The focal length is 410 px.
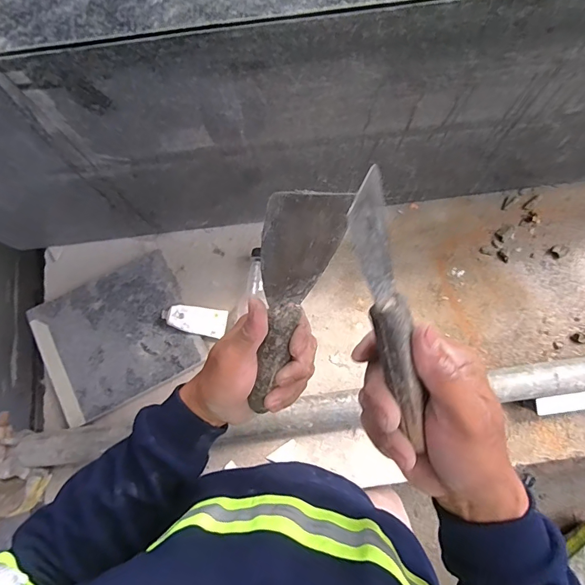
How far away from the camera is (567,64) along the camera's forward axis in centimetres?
42.4

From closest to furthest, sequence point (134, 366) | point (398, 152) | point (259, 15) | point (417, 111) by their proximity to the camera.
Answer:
point (259, 15)
point (417, 111)
point (398, 152)
point (134, 366)

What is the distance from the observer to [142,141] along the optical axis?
0.454 metres

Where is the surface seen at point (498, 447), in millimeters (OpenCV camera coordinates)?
(118, 89, 239)

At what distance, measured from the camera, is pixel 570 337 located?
664 mm

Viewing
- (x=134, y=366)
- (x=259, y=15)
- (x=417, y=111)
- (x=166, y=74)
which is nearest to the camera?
(x=259, y=15)

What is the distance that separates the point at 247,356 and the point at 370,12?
0.967ft

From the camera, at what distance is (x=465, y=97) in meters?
0.454

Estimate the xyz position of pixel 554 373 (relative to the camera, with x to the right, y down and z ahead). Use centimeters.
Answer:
(37.5, 11.6, 59.2)

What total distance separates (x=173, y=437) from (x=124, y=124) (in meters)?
0.315

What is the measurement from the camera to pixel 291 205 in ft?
0.867

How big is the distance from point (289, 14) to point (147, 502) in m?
0.415

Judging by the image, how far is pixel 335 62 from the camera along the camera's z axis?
0.379 meters

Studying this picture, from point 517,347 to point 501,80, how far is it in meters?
0.415

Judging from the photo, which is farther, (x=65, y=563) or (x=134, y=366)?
(x=134, y=366)

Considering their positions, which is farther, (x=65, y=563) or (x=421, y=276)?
(x=421, y=276)

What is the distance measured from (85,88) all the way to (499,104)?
17.40 inches

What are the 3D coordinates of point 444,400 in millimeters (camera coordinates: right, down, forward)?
(86, 61, 233)

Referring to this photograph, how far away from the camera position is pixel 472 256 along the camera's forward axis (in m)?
0.703

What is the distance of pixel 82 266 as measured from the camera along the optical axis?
2.285 feet

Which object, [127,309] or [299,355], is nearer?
[299,355]

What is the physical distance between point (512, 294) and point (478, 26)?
45.2cm

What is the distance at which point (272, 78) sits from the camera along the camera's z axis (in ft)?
1.269
